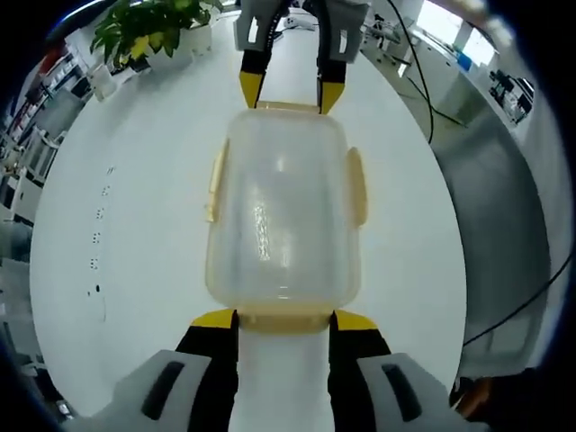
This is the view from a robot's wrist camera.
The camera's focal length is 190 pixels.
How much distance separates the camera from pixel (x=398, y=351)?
6.6 inches

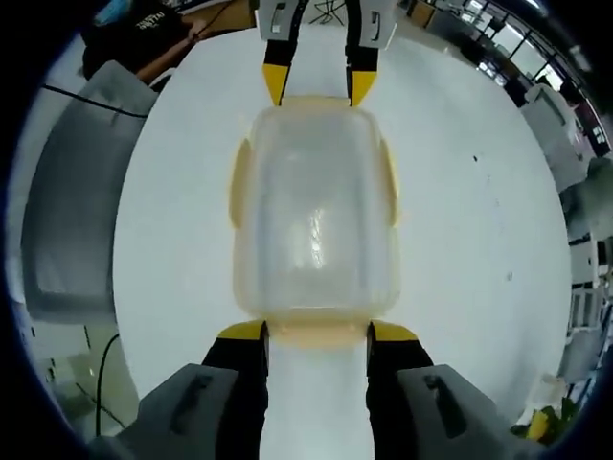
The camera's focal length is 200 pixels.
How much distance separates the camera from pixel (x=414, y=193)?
8.9 inches

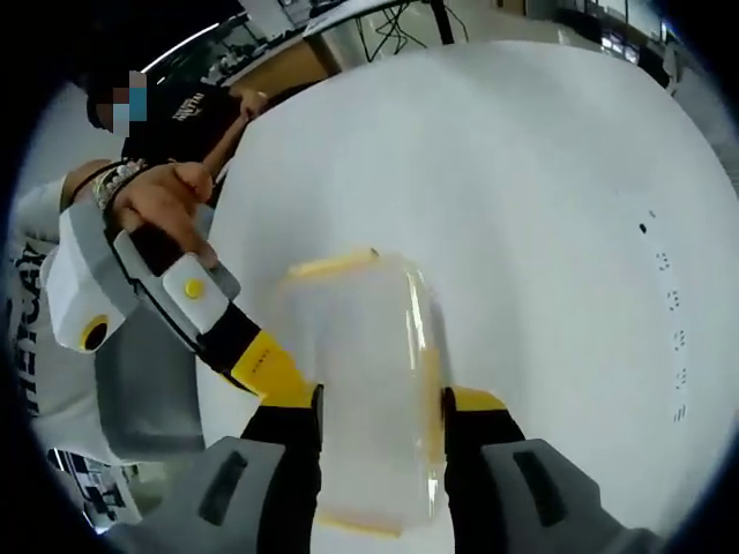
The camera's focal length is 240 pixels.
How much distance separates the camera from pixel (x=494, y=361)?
6.6 inches

